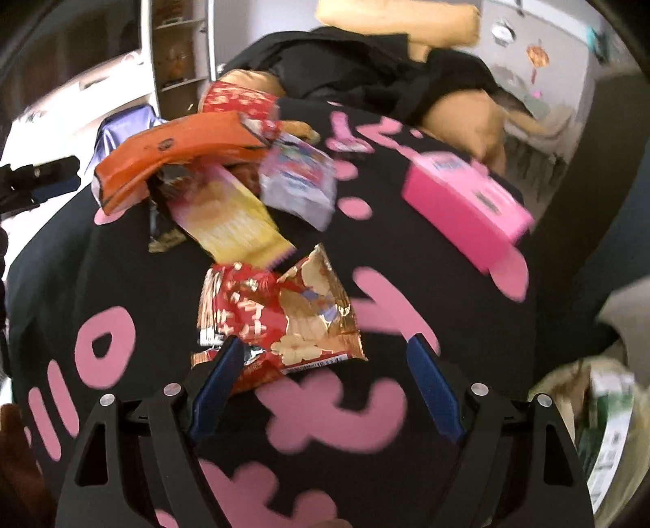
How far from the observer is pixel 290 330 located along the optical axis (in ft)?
0.398

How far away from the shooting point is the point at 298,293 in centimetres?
13.0

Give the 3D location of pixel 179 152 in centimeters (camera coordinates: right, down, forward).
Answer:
(-10.3, -8.5, 14.0)

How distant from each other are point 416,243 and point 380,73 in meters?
0.564

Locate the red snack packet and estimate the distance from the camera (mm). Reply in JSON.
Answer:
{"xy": [280, 317], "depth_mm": 125}

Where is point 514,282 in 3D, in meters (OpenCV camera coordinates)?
(0.169, 0.008, 0.178)

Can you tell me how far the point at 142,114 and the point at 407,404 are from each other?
1848mm

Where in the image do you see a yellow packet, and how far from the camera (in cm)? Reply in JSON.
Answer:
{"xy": [231, 219], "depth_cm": 16.8}

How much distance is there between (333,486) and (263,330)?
3.45 inches

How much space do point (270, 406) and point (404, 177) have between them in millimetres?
258

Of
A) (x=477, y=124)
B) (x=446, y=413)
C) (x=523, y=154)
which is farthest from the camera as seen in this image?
(x=523, y=154)

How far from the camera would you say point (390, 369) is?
12.9 centimetres

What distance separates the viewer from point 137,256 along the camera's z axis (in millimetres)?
158

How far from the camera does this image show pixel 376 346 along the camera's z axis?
0.137 m

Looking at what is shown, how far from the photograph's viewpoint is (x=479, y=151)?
1.081ft

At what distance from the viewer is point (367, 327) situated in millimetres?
144

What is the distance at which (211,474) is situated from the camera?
0.083 meters

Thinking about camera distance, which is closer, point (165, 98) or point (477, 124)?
point (477, 124)
